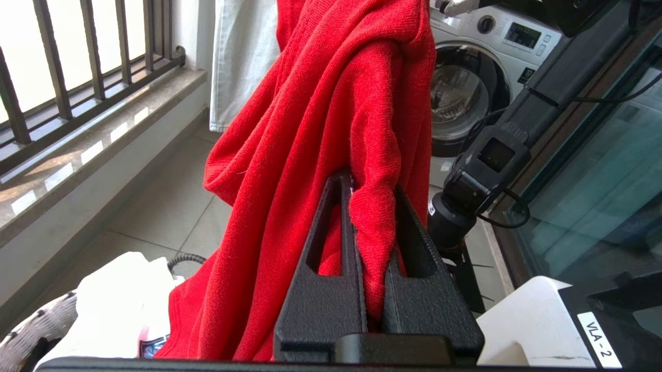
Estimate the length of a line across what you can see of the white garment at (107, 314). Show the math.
Real size ≈ 13.9 cm
Edges: (77, 299), (154, 339)
Size in the image = √((154 − 77)² + (339 − 299)²) = 87 px
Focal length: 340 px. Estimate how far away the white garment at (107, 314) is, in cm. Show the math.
Depth = focal length × real size / size in the image = 340 × 13.9 / 87 = 54.3 cm
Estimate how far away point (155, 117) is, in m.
1.13
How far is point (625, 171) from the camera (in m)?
1.45
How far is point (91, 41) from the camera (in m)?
0.90
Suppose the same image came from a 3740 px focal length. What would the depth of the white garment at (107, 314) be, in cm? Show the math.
Depth = focal length × real size / size in the image = 3740 × 13.9 / 87 = 597.5 cm
